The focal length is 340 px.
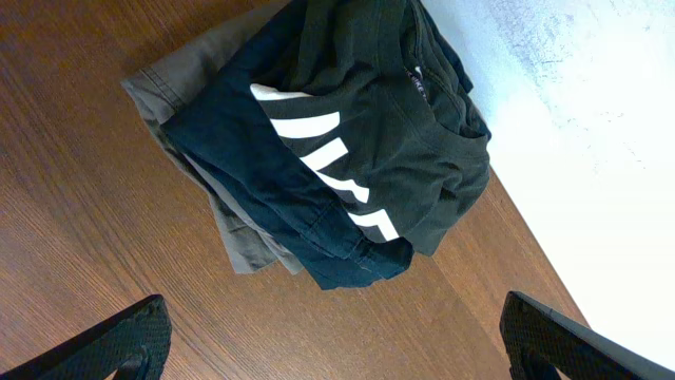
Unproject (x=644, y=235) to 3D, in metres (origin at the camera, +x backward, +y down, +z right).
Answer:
(-0.359, 0.047, 0.324)

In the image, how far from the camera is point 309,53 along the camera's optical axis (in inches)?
9.65

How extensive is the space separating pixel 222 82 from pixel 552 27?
289mm

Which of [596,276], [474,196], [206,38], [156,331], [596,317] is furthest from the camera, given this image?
[596,317]

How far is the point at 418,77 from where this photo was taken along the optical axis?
27.3 centimetres

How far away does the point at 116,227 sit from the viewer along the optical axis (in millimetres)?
321

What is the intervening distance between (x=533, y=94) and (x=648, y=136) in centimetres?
10.4

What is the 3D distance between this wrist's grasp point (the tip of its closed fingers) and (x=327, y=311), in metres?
0.312

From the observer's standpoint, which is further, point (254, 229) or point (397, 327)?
point (397, 327)

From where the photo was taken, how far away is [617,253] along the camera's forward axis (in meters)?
0.401

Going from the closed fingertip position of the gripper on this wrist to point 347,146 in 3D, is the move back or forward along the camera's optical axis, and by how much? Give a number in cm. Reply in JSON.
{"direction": "forward", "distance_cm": 17.0}

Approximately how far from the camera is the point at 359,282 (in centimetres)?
33.9

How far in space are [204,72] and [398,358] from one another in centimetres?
38.5

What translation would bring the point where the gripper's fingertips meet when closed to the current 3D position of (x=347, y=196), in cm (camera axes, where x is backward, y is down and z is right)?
(-18.3, -2.9, 0.8)

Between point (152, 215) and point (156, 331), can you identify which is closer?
point (156, 331)

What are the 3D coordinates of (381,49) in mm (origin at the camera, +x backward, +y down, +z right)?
(-258, -107, 32)

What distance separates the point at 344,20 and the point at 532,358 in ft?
0.766

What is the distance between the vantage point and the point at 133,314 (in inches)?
3.12

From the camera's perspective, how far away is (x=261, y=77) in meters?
0.280

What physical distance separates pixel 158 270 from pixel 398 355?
29.1 centimetres

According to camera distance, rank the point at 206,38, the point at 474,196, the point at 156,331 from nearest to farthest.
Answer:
the point at 156,331
the point at 206,38
the point at 474,196

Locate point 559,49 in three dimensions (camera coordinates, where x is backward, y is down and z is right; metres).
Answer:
(-0.305, -0.128, 0.199)

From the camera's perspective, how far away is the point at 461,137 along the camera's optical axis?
31.1 centimetres

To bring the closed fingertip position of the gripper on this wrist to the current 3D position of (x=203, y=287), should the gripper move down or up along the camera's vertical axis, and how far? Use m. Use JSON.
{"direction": "down", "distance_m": 0.064}

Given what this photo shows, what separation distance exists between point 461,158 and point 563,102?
0.400ft

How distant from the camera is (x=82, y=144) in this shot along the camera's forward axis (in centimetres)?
31.3

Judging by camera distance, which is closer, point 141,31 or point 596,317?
point 141,31
